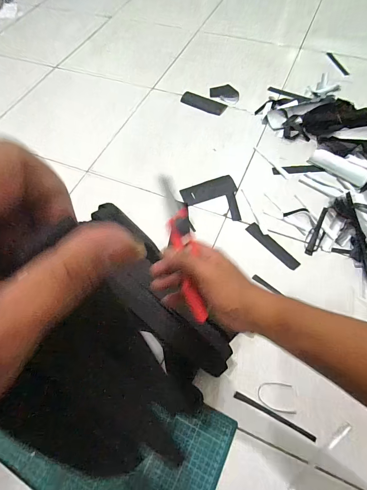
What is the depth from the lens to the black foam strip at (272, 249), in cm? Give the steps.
Edge pixels: (248, 225), (296, 268)
Actual size across the line of sight ≈ 14.5 cm
Apparent size = sqrt((296 - 248)^2 + (268 - 225)^2) = 64 px
Focal length ≈ 290 px
Depth = focal length * actual size / apparent size = 290 * 14.5 / 64 = 65.7 cm
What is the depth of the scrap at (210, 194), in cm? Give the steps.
Edge pixels: (179, 190), (237, 190)
Actual size across the line of sight ≈ 14.4 cm
Apparent size = 237 - 179 = 58 px
Depth = focal length * actual size / apparent size = 290 * 14.4 / 58 = 72.0 cm
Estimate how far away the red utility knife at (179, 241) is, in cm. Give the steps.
Edge pixels: (167, 177), (203, 323)
Actual size across the line of sight ≈ 17.8 cm
Apparent size = sqrt((203 - 167)^2 + (323 - 177)^2) = 150 px
Depth = focal length * actual size / apparent size = 290 * 17.8 / 150 = 34.4 cm
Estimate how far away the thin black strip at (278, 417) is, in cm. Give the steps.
Edge pixels: (234, 393), (316, 439)
Actual size across the line of sight ≈ 16.0 cm
Apparent size = sqrt((316 - 234)^2 + (439 - 393)^2) = 94 px
Depth = focal length * actual size / apparent size = 290 * 16.0 / 94 = 49.4 cm
